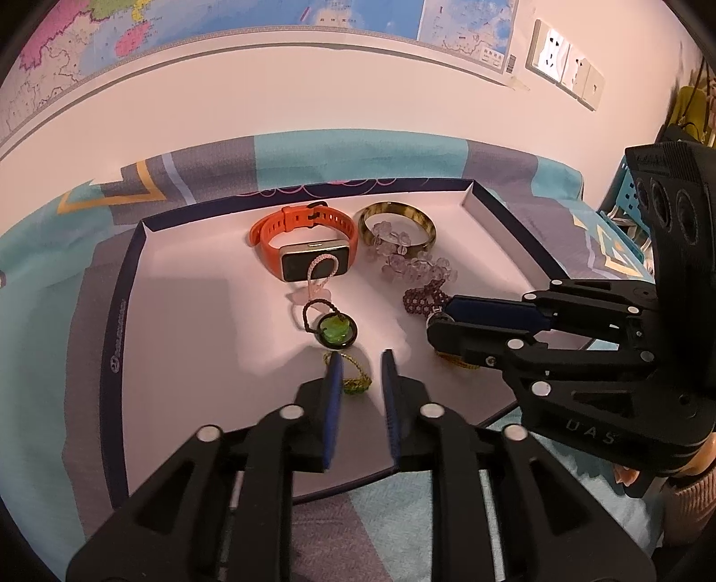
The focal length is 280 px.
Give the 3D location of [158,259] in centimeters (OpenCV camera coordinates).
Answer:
(-14.8, -2.2, 16.2)

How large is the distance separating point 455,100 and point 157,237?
339 millimetres

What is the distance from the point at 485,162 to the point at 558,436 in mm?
353

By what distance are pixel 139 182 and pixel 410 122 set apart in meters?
0.294

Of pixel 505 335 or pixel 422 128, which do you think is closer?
pixel 505 335

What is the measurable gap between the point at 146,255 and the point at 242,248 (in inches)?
2.99

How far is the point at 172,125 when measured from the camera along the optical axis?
179 millimetres

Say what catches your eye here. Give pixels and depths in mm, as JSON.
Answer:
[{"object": "white tray floor", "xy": [188, 340], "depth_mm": 131}]

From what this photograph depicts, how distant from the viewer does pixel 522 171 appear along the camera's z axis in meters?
0.351

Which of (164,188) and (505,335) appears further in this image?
(164,188)

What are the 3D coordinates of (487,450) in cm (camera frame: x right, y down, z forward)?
(3.7, 4.7, 6.4)

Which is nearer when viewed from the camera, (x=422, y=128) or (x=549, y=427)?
(x=549, y=427)

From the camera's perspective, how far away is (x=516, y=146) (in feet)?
1.099

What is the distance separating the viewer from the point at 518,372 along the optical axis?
0.295 ft

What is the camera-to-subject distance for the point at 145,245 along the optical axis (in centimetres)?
15.3

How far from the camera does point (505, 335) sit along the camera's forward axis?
11.0 cm

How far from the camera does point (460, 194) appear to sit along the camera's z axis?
0.250 meters

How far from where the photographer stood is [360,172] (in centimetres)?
27.3
